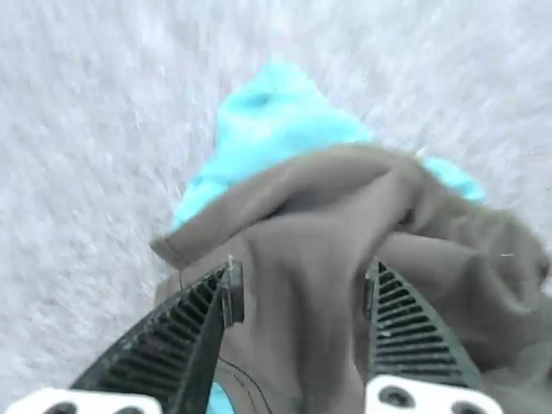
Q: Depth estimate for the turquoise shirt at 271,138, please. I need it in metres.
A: about 0.224 metres
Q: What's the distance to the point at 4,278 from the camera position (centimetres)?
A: about 21.5 centimetres
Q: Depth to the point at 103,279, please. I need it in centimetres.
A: about 22.1 centimetres
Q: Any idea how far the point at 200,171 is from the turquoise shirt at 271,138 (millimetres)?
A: about 44 millimetres
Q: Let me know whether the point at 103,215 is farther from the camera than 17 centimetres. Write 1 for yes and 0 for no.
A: 1
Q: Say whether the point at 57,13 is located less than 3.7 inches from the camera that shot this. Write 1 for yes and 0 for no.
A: 0
